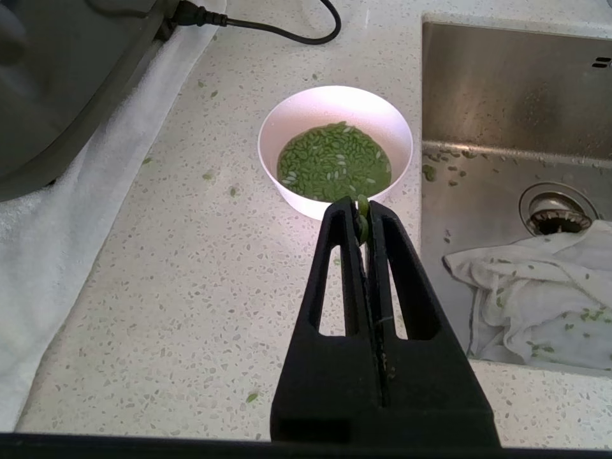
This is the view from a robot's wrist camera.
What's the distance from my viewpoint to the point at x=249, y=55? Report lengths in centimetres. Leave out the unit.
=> 47.2
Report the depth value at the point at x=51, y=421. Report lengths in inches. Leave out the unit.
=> 11.4
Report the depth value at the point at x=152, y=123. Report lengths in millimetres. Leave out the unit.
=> 419
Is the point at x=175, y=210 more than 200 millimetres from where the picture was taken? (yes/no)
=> Yes.
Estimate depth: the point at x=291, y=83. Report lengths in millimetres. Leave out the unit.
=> 448
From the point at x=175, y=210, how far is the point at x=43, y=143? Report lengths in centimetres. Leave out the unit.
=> 11.8
